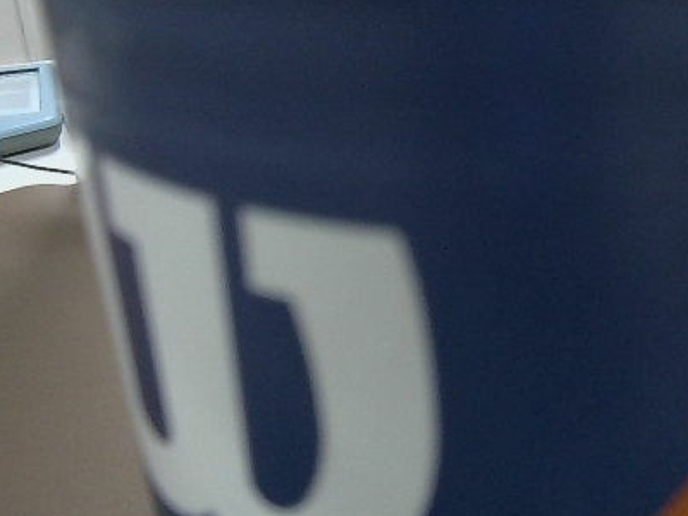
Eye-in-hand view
Looking through the camera, the spot at x=95, y=417 is about 13.1 inches away.
From where the picture was taken, the spot at x=18, y=319 is about 15.6 inches away.
The spot at x=348, y=472 has a depth from the camera of 6.0 inches.
The straight-line distance between the spot at x=126, y=425 and the spot at x=348, y=472 is 7.8 inches.
